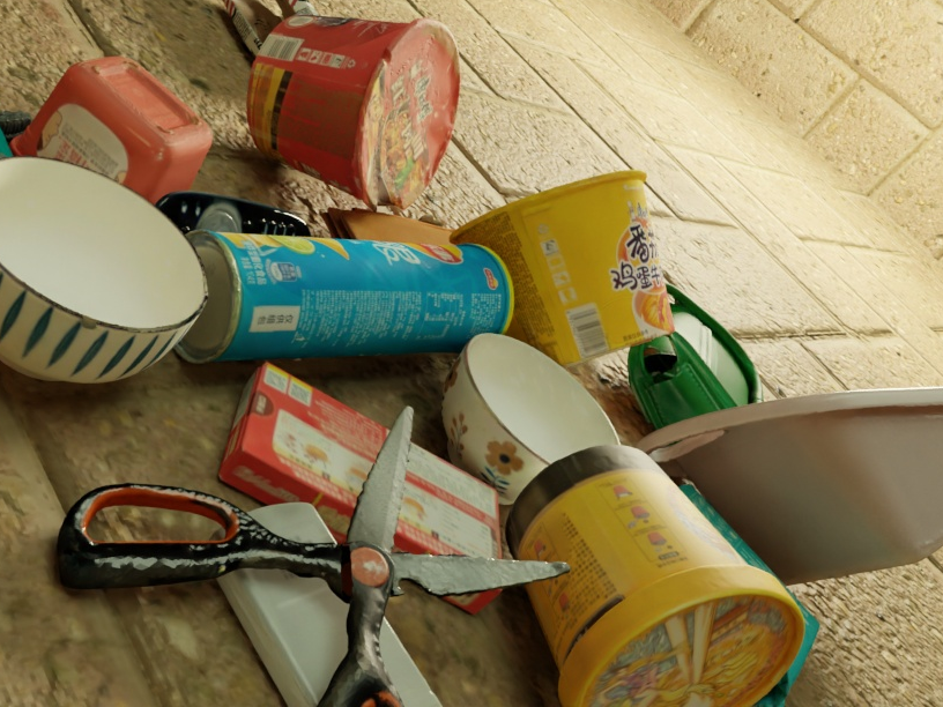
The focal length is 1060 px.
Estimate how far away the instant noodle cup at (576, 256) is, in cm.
71.3
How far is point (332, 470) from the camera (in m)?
0.529
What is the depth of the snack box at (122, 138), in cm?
58.9
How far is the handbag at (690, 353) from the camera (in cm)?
81.7
